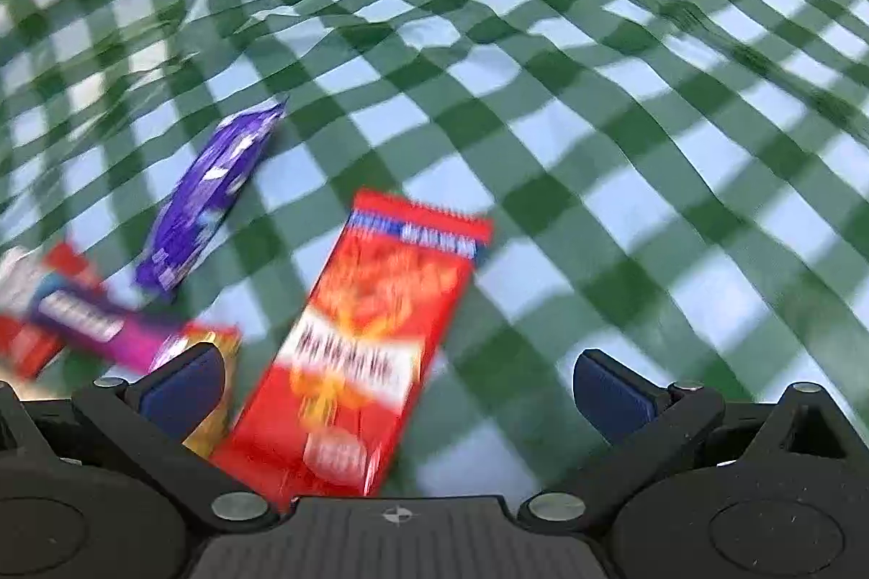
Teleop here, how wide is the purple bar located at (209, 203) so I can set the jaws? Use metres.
I'd estimate 0.030 m.
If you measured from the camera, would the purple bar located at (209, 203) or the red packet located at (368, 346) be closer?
the red packet
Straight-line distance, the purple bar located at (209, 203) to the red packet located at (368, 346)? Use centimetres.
Roughly 11.1 cm.
